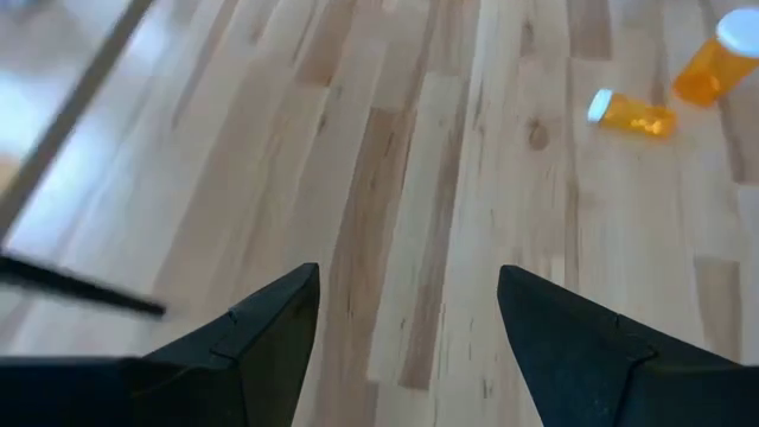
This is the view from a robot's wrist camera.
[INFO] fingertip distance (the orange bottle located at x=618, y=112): 12.5 in
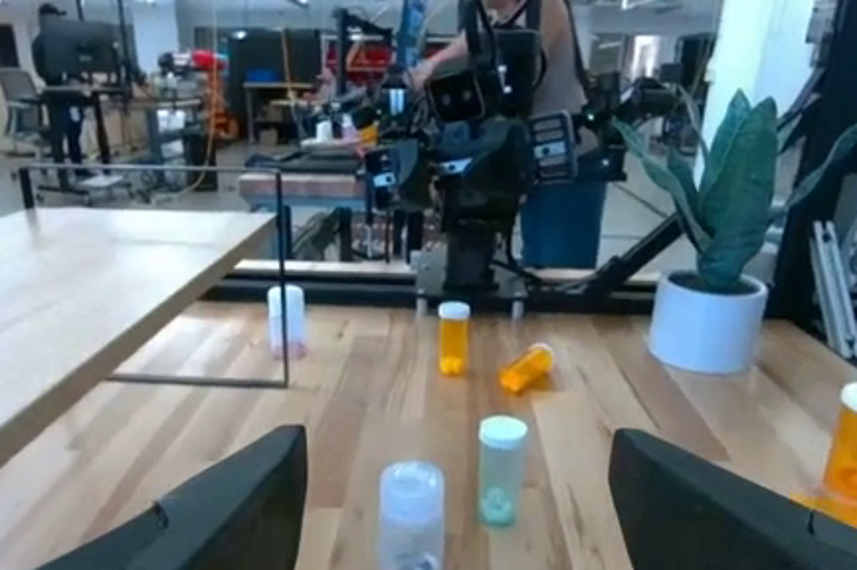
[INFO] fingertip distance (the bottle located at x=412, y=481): 8.7 in
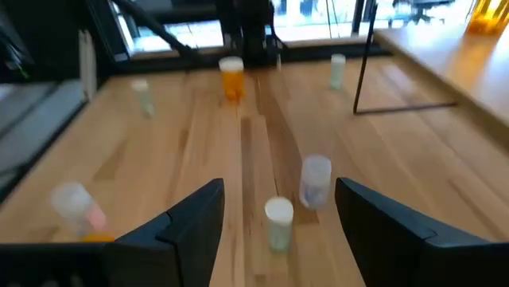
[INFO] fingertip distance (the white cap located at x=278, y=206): 5.4 in
